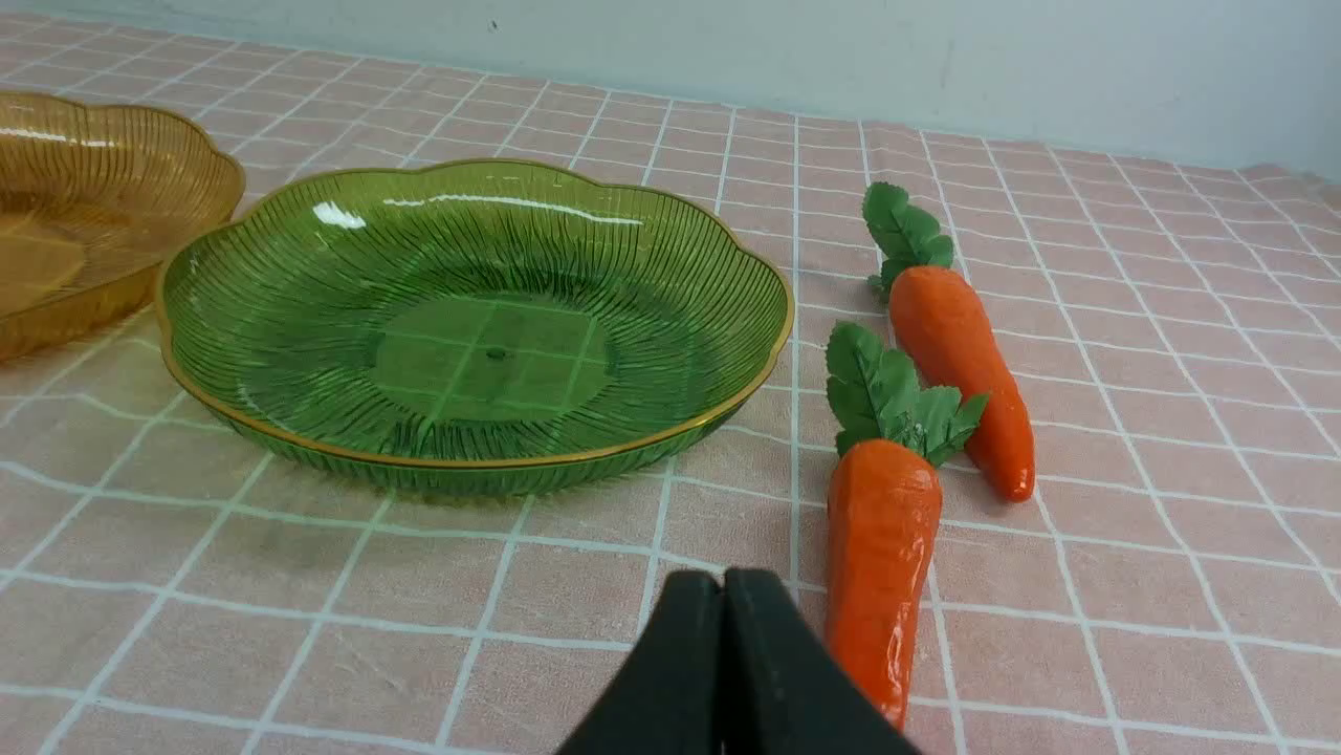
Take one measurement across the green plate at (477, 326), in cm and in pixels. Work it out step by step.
True size ≈ 24.1 cm
Edges: (162, 349), (792, 307)
Size in the image = sqrt((792 - 162)^2 + (349 - 307)^2) = 631 px
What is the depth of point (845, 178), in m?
0.644
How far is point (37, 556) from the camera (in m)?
0.299
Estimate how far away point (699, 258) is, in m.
0.469
